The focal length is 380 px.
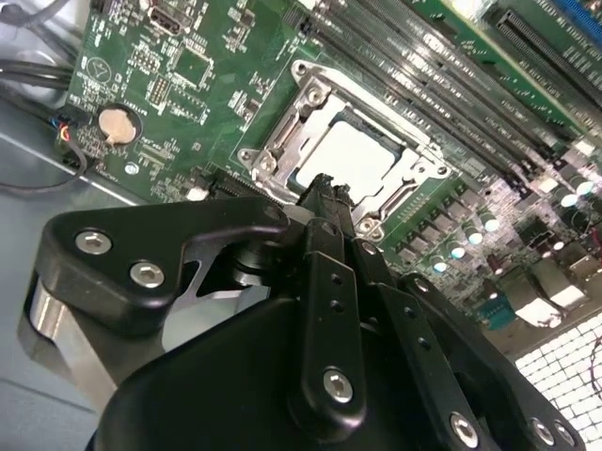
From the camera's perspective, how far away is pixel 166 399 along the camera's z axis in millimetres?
55

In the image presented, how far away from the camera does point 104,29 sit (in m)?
0.18

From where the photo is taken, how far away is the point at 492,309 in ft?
0.85

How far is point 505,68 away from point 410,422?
0.470 feet

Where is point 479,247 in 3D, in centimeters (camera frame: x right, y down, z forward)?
(11.4, 1.5, 23.4)

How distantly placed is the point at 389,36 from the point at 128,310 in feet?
0.52

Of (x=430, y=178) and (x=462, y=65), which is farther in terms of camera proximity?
(x=430, y=178)

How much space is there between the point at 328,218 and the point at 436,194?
11.0 cm

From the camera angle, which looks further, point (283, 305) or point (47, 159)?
point (47, 159)

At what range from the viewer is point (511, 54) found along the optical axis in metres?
0.17

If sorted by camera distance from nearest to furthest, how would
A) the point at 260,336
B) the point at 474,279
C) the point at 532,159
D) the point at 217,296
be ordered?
the point at 260,336 < the point at 217,296 < the point at 532,159 < the point at 474,279

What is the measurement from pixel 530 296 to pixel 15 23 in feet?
1.06

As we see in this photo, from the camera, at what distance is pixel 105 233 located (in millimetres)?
74

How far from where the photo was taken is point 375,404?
0.230 ft

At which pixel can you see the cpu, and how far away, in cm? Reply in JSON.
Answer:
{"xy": [354, 159], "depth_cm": 19.7}

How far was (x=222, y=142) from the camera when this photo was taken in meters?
0.21

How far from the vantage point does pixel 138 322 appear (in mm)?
67

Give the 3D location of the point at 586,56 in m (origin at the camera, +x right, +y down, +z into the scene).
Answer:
(0.131, -0.076, 0.168)
